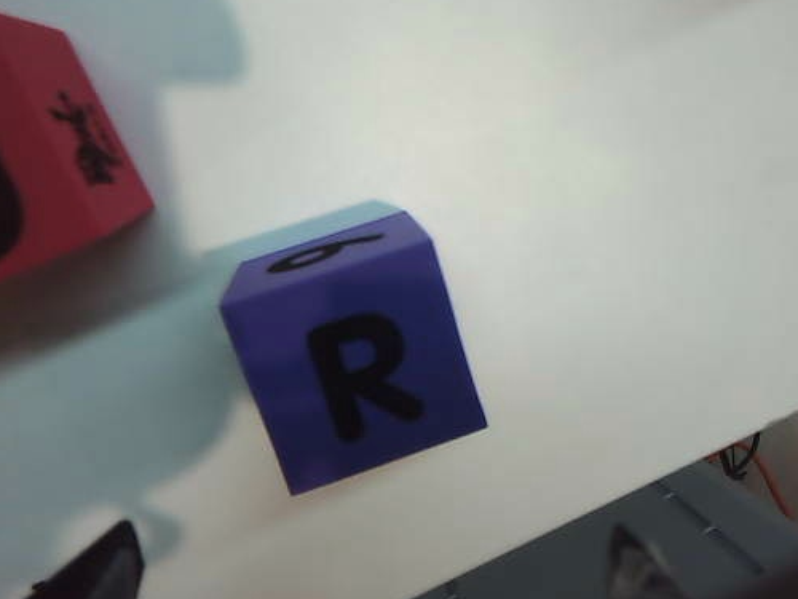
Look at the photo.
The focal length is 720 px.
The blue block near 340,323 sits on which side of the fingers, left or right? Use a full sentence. The side of the gripper that the blue block near 340,323 is on is the left.
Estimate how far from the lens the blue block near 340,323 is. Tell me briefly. The blue block near 340,323 sits 167 millimetres from the camera.
